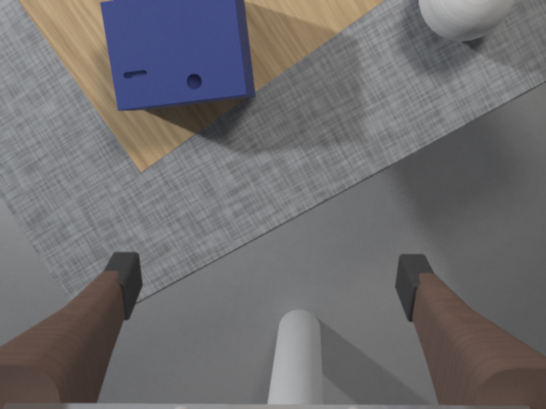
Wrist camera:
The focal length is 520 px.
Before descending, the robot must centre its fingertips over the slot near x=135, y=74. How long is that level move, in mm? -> Approx. 139 mm.
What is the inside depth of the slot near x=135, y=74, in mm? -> Approx. 3 mm.
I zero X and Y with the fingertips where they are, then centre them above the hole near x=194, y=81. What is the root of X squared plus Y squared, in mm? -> Approx. 102 mm.
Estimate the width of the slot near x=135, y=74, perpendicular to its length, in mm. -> Approx. 5 mm.
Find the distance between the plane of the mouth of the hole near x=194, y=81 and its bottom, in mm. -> Approx. 7 mm.
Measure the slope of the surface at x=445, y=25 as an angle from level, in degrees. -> Approx. 66°.
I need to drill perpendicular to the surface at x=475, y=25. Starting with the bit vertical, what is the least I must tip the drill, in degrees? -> Approx. 53°.
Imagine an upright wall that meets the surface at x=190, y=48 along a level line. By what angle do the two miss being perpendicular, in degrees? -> Approx. 0°.
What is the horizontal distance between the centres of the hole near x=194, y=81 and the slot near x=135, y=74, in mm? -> Approx. 44 mm.
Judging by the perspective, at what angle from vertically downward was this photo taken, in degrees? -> Approx. 11°.
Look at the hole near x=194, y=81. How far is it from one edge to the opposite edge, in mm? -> Approx. 11 mm.
